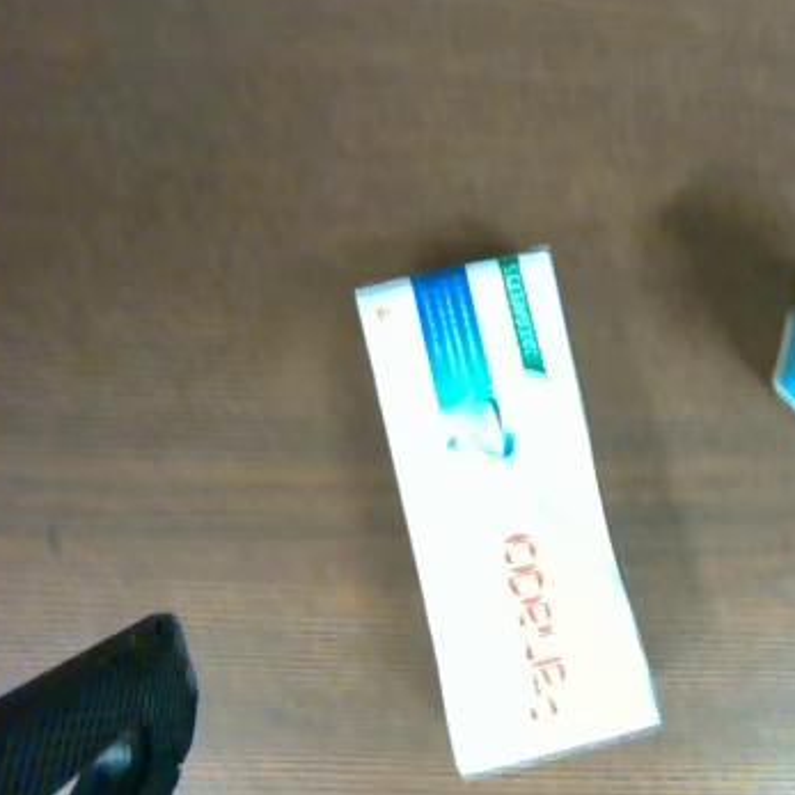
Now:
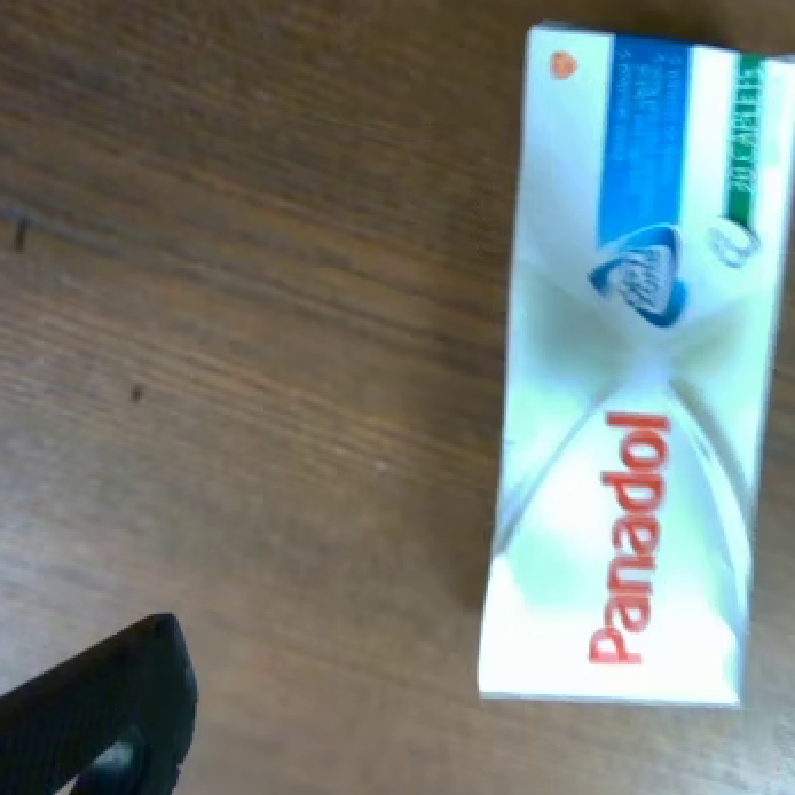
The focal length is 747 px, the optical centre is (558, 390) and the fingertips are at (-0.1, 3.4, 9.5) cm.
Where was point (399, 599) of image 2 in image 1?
[394, 724]
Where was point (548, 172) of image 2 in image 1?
[395, 383]
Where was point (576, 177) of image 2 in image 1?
[414, 378]
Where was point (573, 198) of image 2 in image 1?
[417, 392]
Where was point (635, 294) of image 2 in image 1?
[480, 441]
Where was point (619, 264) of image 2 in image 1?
[463, 425]
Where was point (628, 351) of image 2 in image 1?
[487, 482]
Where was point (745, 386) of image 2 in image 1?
[580, 480]
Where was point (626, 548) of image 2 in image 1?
[530, 625]
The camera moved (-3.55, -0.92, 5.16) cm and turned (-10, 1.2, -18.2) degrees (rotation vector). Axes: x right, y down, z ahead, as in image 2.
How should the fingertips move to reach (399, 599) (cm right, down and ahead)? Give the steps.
In image 1: (394, 724)
Lens distortion: small
Corrected for the turn = (394, 724) rotated by (10, -1.2, 18.2) degrees = (315, 515)
Disparity in x = 315 - 399 = -84 px
Pixels from centre = 315 - 558 = -243 px
Depth = (focal length * move right - pixels from centre * move ahead) / disparity = (747 * (-3.55) - (-243) * 5.16) / (-84) = (-2651.85 - (-1253.88)) / (-84) = -1397.97 / (-84) = 16.6 cm
Right of the camera = (x - centre x) * depth / focal length = (399 - 558) * 16.6 / 747 = -3.5 cm
Down from the camera = (y - centre y) * depth / focal length = (599 - 390) * 16.6 / 747 = 4.6 cm
Offset = (right, down, depth) - fingertips = (-3.5, 4.6, 16.6) - (-0.1, 3.4, 9.5) = (-3.4, 1.2, 7.1) cm
Between the fingers? no
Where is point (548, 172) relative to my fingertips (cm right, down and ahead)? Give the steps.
In image 1: (395, 383)
Lens distortion: small
Corrected for the turn = (395, 383) rotated by (10, -1.2, 18.2) degrees = (406, 198)
Disparity in x = 406 - 548 = -142 px
Pixels from centre = 406 - 558 = -152 px
Depth = (focal length * move right - pixels from centre * move ahead) / disparity = (747 * (-3.55) - (-152) * 5.16) / (-142) = (-2651.85 - (-784.32)) / (-142) = -1867.53 / (-142) = 13.2 cm
Right of the camera = (x - centre x) * depth / focal length = (548 - 558) * 13.2 / 747 = -0.2 cm
Down from the camera = (y - centre y) * depth / focal length = (172 - 390) * 13.2 / 747 = -3.9 cm
Offset = (right, down, depth) - fingertips = (-0.2, -3.9, 13.2) - (-0.1, 3.4, 9.5) = (-0.1, -7.3, 3.7) cm
Between the fingers? no
